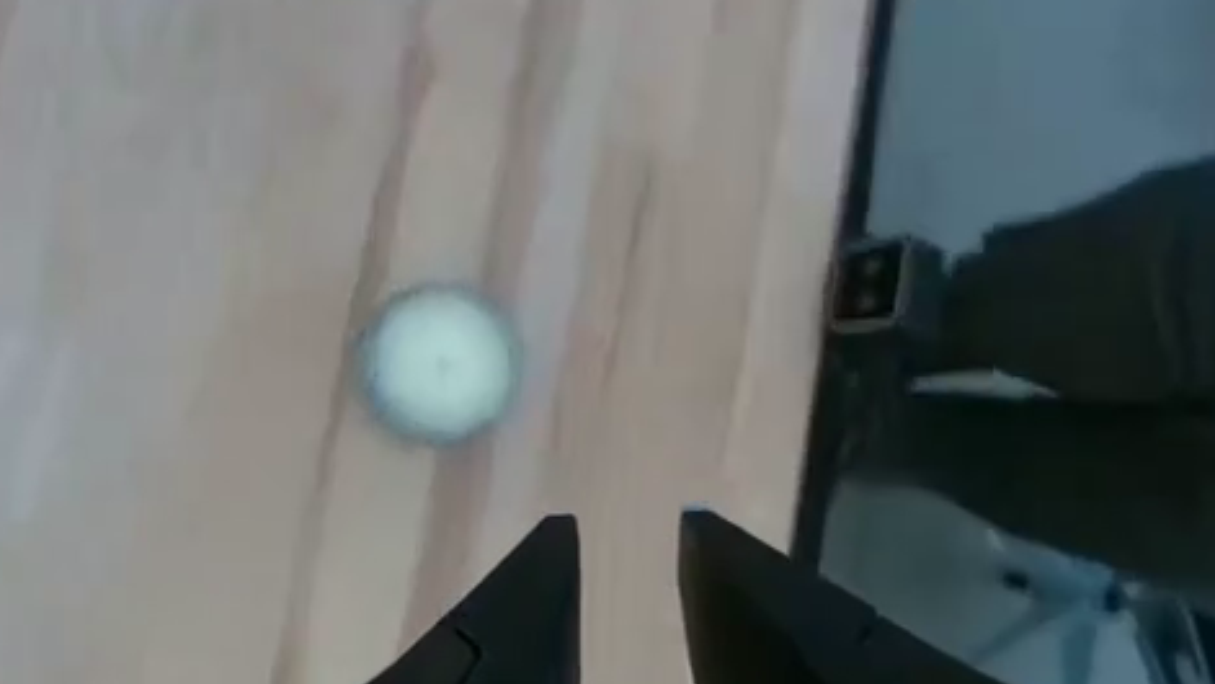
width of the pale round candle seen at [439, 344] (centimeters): 6.5
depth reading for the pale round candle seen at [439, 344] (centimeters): 33.4
